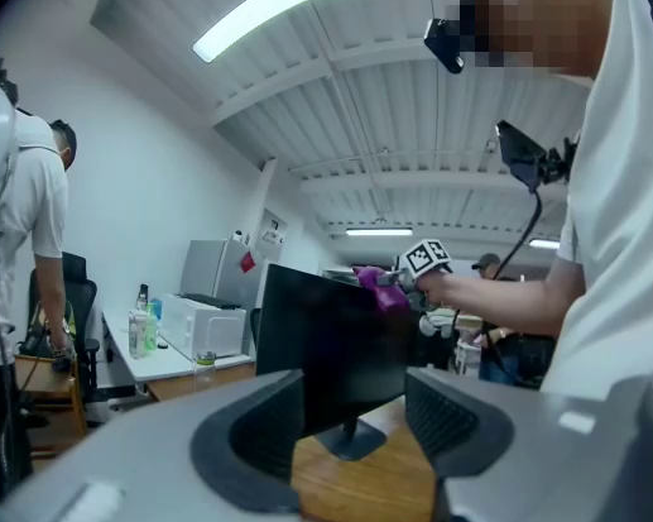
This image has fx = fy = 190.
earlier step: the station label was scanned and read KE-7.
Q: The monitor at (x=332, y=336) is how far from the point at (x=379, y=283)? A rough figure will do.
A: 191 mm
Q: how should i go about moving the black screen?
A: hold it firmly by its stand or frame and avoid pressing on the display.
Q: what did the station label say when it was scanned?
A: it read KE-7.
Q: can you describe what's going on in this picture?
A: it's a bright indoor workspace with white walls and a ribbed metal ceiling, and a few people are working around it. someone in a white shirt on the right is reaching out with a device that has a black and white marker on it. the dark gripper jaws are in front, with tables, bottles and appliances further back.
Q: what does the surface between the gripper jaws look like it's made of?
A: it looks like wood, or something with a wood finish.
